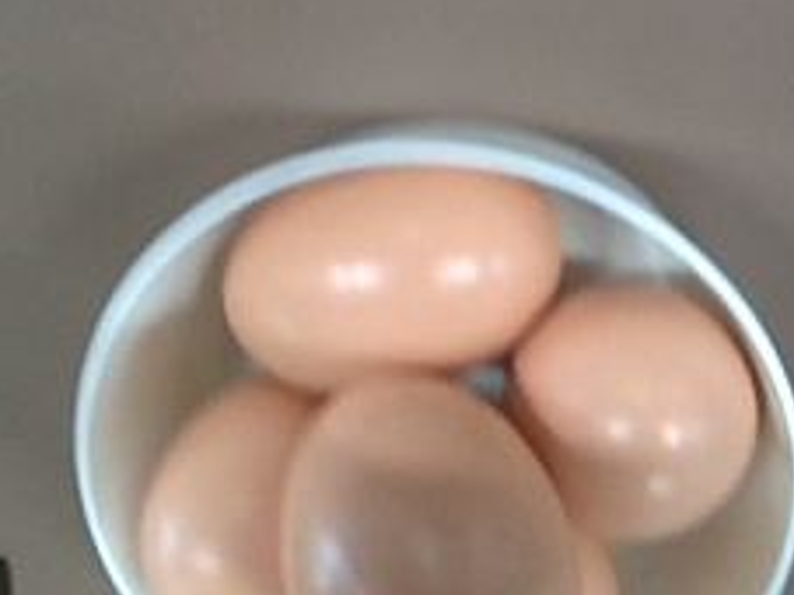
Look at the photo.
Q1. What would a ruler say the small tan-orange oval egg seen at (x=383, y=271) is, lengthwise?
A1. approximately 5.6cm

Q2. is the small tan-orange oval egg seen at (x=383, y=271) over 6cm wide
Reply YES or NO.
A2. NO

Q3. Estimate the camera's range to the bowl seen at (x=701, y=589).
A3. approximately 23.6cm

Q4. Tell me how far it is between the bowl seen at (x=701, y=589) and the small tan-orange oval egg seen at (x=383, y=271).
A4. approximately 8.1cm

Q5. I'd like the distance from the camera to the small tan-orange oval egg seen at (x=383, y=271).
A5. approximately 21.7cm

